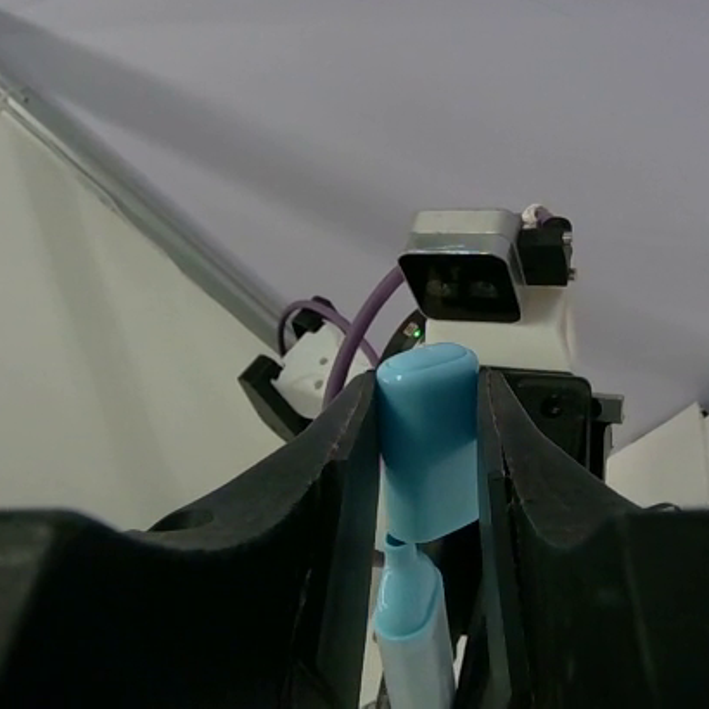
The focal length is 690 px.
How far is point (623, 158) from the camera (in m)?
0.65
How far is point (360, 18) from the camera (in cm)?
56.4
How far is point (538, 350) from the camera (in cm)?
24.9
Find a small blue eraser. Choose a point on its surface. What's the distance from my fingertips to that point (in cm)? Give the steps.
Where the fingertips would meet: at (430, 387), depth ≈ 14.9 cm
Small blue eraser: at (429, 381), depth ≈ 13.4 cm
Ahead = object depth − fingertip depth = 13.4 − 14.9 = -1.5 cm
Right of the fingertips ≈ 0.0 cm
Down from the fingertips ≈ -0.3 cm
Distance = √(ahead² + right² + down²) = √((-1.5)² + 0.0² + (-0.3)²) = 1.5 cm
